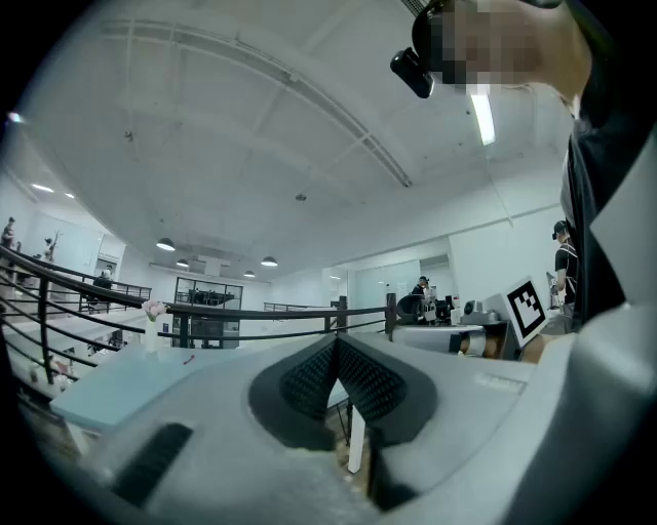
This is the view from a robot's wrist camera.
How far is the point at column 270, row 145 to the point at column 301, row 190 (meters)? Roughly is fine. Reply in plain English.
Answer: My estimate is 1.4 m.
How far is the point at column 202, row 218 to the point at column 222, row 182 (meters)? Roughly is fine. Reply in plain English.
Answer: My estimate is 2.1 m.
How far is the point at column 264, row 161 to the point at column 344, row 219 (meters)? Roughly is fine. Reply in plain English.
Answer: My estimate is 2.6 m.
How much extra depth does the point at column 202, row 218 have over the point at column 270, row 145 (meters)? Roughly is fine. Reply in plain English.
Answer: About 1.8 m.
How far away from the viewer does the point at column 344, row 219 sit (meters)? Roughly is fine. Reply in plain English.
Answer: About 4.4 m.
